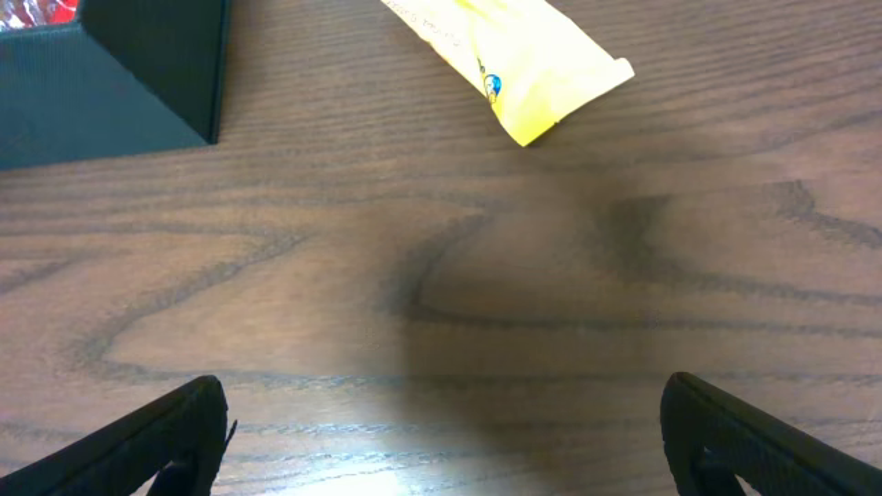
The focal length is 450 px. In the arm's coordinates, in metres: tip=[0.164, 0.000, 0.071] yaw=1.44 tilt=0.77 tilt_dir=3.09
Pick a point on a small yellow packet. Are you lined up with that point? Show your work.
Small yellow packet: pixel (516, 47)
Going straight down, the gripper lands at: (455, 406)
Gap right in the picture ≈ 0.029 m
Gap up in the picture ≈ 0.144 m
Picture right, in the arm's axes = (cos(yaw), sin(yaw)) = (cos(1.44), sin(1.44)) = (0.130, 0.991)
Picture up, in the arm's axes = (-sin(yaw), cos(yaw)) = (-0.991, 0.130)
Move = gap right · picture right + gap up · picture up = 0.029 · (0.130, 0.991) + 0.144 · (-0.991, 0.130) = (-0.139, 0.047) m
New position = tip + move = (0.164, 0.000) + (-0.139, 0.047) = (0.025, 0.047) m
Distance to move = √((-0.139)² + 0.047²) = 0.147 m
Lined up (within 0.02 m)? 0.147 ≥ 0.02, so no
